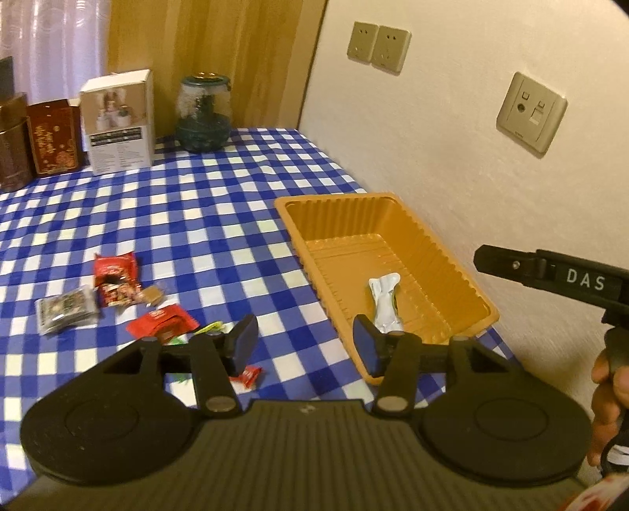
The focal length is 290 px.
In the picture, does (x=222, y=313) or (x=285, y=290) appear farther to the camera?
(x=285, y=290)

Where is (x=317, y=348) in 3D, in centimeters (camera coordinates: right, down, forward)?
(1.3, 11.2, 31.2)

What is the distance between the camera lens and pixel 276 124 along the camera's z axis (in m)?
0.756

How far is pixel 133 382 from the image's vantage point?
0.061 metres

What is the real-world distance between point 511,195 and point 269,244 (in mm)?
356

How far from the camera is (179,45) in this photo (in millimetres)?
487

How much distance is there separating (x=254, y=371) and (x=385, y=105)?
0.501 m

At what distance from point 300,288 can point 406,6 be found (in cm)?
53.0

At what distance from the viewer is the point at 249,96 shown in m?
0.664

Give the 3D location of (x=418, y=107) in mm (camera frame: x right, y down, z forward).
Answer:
(194, -241, 434)

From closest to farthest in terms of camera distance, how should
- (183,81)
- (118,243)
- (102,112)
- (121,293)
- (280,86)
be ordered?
(121,293), (118,243), (102,112), (183,81), (280,86)

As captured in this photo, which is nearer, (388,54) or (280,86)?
(388,54)

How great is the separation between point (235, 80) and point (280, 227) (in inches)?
16.82

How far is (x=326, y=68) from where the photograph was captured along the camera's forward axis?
629 millimetres

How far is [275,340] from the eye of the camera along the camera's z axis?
0.312 m

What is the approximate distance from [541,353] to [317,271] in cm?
35.3

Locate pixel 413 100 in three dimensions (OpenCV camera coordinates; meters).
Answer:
(0.188, -0.256, 0.439)

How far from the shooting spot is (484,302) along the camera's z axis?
0.321 meters

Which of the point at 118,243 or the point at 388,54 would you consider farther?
the point at 388,54

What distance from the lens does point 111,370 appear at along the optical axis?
2.64 inches

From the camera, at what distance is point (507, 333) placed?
35.5 centimetres

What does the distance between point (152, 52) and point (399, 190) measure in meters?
0.602

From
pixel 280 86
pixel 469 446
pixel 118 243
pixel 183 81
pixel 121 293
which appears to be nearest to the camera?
pixel 469 446
